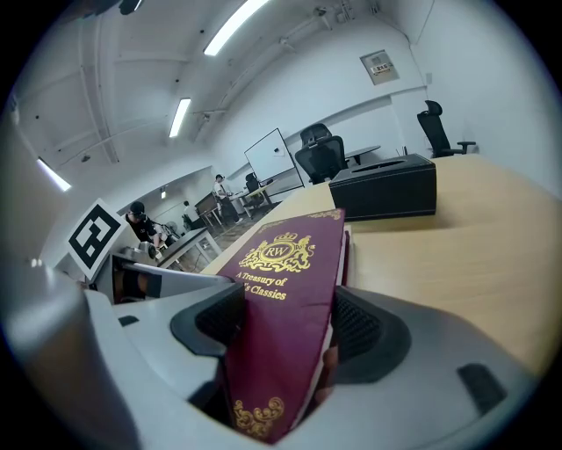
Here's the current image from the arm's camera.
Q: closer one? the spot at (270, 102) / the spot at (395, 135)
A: The spot at (395, 135) is nearer the lens.
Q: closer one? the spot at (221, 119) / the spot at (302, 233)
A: The spot at (302, 233) is nearer the lens.
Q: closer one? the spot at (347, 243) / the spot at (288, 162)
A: The spot at (347, 243) is nearer the lens.
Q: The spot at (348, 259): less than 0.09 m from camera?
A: no
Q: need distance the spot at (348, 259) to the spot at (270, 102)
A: It comes to 3.24 m.
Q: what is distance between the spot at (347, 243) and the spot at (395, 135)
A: My estimate is 2.62 m.
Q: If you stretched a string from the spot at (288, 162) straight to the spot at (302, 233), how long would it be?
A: Looks like 2.78 m.
